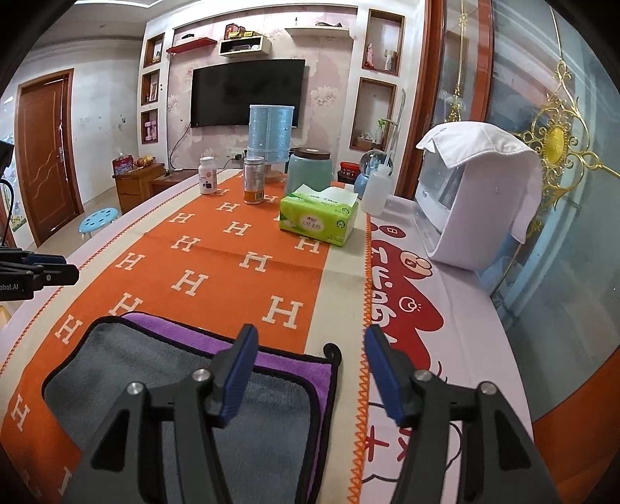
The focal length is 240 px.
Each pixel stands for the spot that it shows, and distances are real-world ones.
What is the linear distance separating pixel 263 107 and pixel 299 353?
639mm

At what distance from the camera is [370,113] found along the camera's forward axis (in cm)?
160.4

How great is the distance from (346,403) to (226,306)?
19.1cm

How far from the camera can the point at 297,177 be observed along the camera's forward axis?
525 mm

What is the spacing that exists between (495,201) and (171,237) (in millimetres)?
617

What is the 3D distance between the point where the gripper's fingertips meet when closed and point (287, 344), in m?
0.14

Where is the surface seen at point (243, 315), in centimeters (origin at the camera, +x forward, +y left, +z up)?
(28.7, 8.5, -6.1)

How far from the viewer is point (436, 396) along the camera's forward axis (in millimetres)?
62

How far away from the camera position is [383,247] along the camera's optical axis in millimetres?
462

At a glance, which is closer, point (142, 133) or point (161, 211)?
point (161, 211)

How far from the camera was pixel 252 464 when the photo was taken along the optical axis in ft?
0.45

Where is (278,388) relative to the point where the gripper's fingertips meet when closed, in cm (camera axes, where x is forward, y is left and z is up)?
(7.3, 3.2, -7.9)

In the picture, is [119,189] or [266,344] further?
[119,189]

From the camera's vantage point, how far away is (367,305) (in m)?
0.32

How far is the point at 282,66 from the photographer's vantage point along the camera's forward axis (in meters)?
1.44

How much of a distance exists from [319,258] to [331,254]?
0.03 m

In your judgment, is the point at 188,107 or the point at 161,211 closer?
the point at 161,211

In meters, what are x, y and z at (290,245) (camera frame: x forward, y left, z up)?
(0.427, 0.038, 0.037)

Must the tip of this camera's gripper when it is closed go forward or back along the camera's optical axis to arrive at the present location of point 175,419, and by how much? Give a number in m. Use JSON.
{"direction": "back", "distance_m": 0.078}

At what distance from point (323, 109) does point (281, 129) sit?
4.661ft

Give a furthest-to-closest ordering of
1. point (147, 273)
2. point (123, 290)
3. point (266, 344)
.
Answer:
point (147, 273) > point (123, 290) > point (266, 344)

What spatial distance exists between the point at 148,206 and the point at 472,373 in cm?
77.8

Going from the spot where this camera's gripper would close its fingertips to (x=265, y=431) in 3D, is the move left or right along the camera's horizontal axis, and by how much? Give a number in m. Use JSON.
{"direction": "left", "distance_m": 0.040}

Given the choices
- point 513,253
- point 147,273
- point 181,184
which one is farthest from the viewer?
point 181,184

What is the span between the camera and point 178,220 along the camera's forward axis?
468 mm

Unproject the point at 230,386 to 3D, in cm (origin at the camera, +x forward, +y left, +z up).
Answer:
(7.2, 2.8, -4.2)

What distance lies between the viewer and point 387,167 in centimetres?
53.5
